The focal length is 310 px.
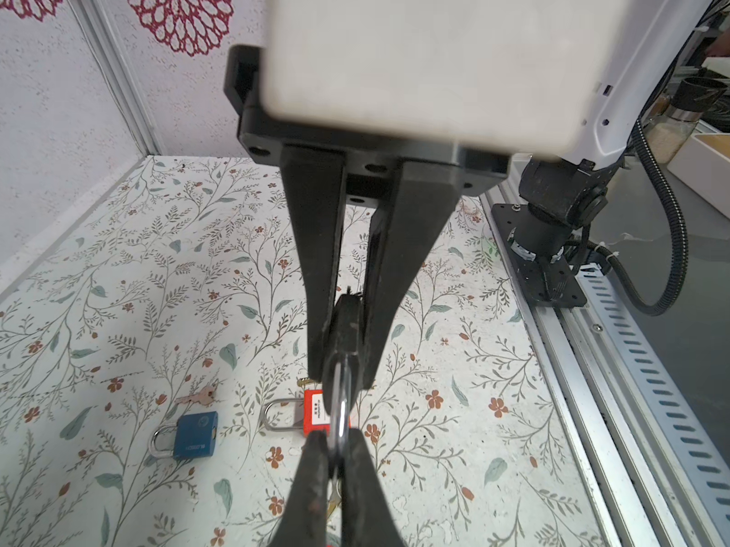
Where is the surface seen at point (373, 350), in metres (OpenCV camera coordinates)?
(0.002, 0.028, 0.118)

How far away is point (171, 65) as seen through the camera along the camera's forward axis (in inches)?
23.20

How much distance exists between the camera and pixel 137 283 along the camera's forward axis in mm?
412

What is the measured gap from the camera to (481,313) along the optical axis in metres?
0.41

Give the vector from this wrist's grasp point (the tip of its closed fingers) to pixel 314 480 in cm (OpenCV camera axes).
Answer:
(-0.1, -0.6, -2.4)

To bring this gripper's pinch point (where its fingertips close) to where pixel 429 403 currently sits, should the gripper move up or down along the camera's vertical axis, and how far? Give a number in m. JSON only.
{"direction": "down", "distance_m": 0.076}

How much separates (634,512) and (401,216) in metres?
0.35

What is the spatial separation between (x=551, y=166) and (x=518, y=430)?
274mm

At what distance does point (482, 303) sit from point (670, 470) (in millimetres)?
209

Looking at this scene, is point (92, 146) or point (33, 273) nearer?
point (33, 273)

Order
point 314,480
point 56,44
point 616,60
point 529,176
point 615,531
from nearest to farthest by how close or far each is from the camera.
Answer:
point 314,480, point 615,531, point 616,60, point 529,176, point 56,44

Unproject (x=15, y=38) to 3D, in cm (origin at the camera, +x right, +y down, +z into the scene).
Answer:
(-54.1, -34.2, 41.5)

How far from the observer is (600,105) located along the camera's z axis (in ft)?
1.06

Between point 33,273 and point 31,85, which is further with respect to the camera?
point 31,85

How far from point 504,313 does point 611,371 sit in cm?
11.5

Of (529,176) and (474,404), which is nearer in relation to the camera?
(474,404)

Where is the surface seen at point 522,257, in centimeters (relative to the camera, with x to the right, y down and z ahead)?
(22.1, -2.1, 46.3)

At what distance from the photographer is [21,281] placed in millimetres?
404

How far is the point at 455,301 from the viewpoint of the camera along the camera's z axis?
420 millimetres

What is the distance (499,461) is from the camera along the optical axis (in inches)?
11.75

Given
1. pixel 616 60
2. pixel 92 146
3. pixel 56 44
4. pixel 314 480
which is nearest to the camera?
pixel 314 480

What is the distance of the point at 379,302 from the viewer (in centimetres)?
11.0

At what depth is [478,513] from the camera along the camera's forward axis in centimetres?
27.1

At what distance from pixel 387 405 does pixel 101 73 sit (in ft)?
2.61

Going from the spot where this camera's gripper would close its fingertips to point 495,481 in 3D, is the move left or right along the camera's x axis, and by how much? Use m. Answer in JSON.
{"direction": "right", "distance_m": 0.125}

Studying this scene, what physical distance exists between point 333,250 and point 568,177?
0.37 m

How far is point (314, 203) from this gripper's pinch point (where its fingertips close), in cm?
7.1
